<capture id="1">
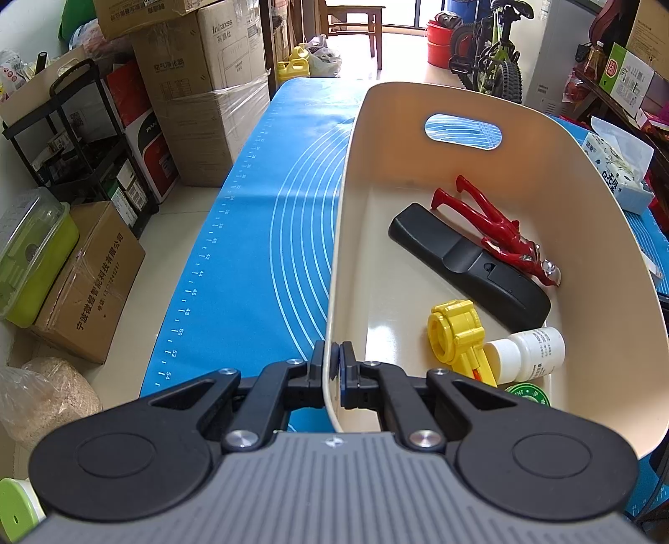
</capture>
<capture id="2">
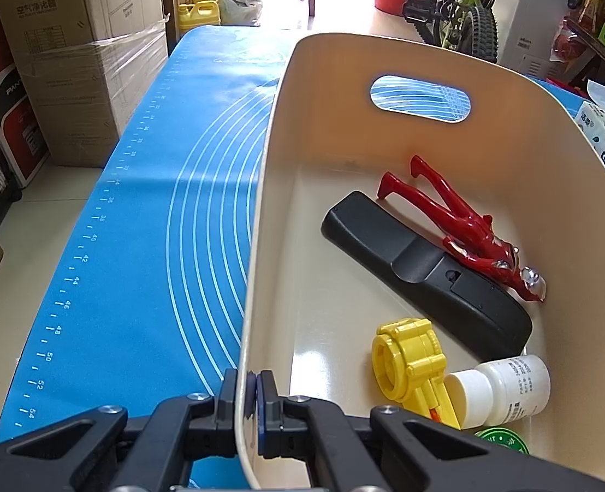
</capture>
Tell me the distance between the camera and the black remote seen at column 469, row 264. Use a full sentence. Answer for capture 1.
The range from the camera to the black remote seen at column 469, row 264 is 24.9 centimetres.

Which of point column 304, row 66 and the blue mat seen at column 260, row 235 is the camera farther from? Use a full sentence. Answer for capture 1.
Seen from the camera, of point column 304, row 66 and the blue mat seen at column 260, row 235 the further one is point column 304, row 66.

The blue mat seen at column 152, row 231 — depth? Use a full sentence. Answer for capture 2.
Looking through the camera, the blue mat seen at column 152, row 231 is about 28.5 centimetres away.

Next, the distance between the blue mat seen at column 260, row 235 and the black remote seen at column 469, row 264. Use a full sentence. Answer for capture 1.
The distance from the blue mat seen at column 260, row 235 to the black remote seen at column 469, row 264 is 19.4 centimetres.

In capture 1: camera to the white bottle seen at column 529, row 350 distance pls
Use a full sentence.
The z-distance from the camera to the white bottle seen at column 529, row 350 is 18.2 centimetres.

